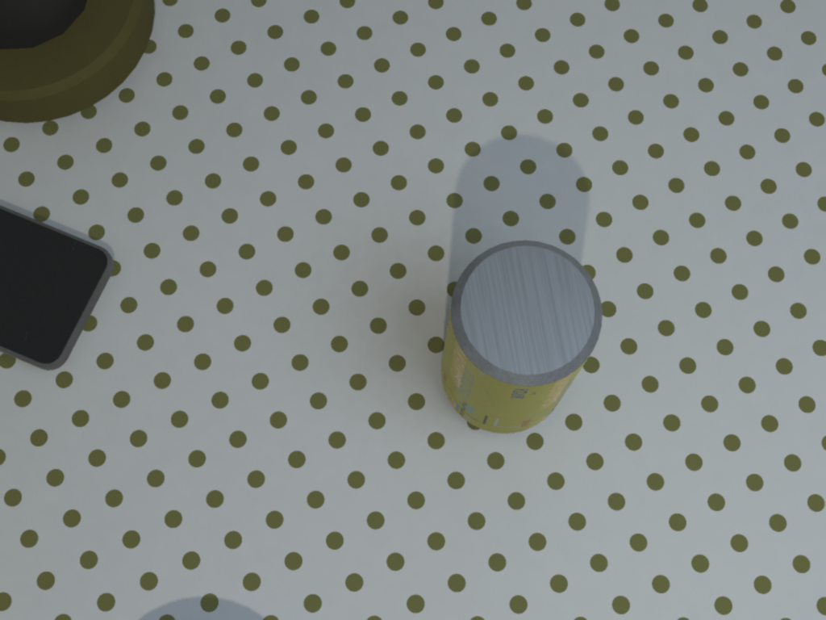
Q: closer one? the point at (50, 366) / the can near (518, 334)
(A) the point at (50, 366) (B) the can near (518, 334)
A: B
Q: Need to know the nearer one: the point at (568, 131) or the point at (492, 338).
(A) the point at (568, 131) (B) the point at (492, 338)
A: B
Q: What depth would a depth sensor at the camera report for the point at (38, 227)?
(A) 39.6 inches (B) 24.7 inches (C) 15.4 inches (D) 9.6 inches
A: B
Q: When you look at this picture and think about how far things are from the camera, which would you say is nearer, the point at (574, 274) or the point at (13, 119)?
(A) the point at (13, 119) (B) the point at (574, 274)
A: B
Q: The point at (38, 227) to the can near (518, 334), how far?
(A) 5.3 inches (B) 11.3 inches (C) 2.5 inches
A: B
